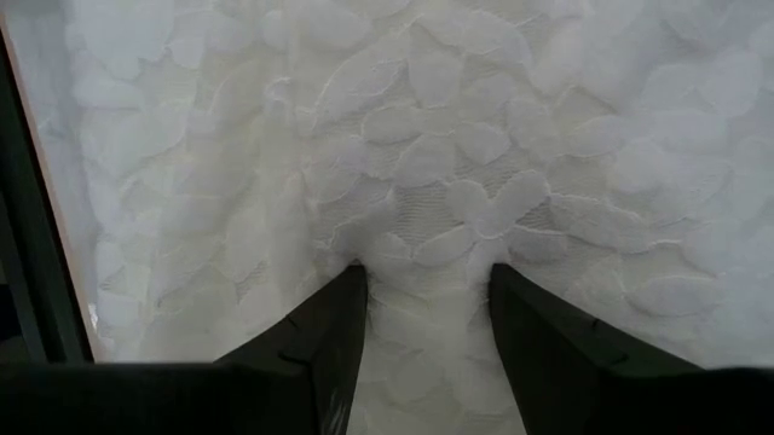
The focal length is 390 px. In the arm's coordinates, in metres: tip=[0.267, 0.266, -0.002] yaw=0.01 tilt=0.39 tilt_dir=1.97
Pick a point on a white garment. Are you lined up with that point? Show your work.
White garment: pixel (426, 138)
Going straight down, the gripper lands at: (428, 284)
Gap right in the image ≈ 0.000 m
Gap up in the image ≈ 0.038 m
Image right, in the arm's axes = (cos(yaw), sin(yaw)) = (cos(0.01), sin(0.01)) = (1.000, 0.010)
Image up, in the arm's axes = (-sin(yaw), cos(yaw)) = (-0.010, 1.000)
Move = gap right × image right + gap up × image up = 0.000 × (1.000, 0.010) + 0.038 × (-0.010, 1.000) = (0.000, 0.038) m
Target = tip + move = (0.267, 0.266) + (0.000, 0.038) = (0.267, 0.304) m
Distance to move = √(0.000² + 0.038²) = 0.038 m
Lined up (within 0.02 m)? 0.038 ≥ 0.02, so no
